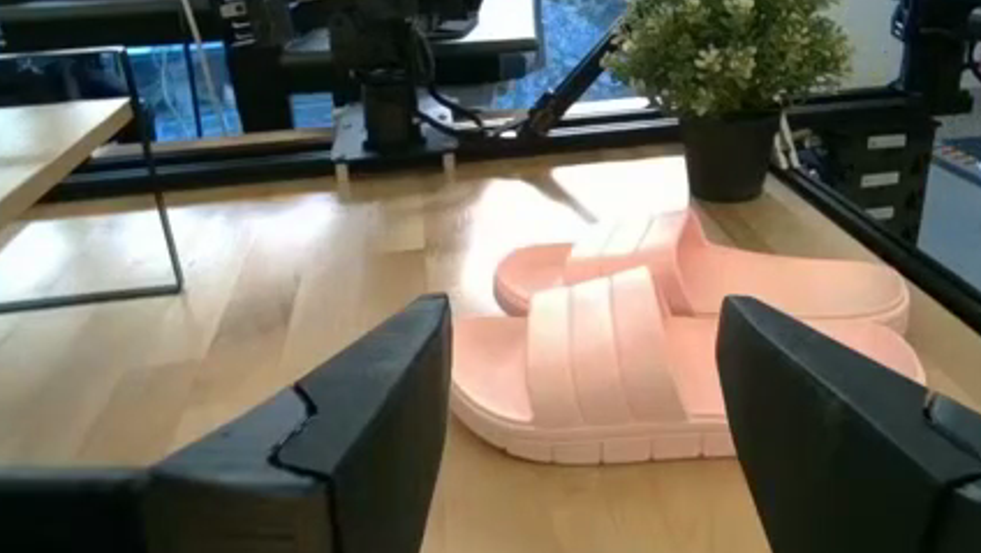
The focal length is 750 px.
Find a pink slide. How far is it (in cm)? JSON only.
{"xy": [586, 378], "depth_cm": 36.7}
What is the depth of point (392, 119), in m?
0.781
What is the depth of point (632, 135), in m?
0.828
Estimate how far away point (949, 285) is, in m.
0.512
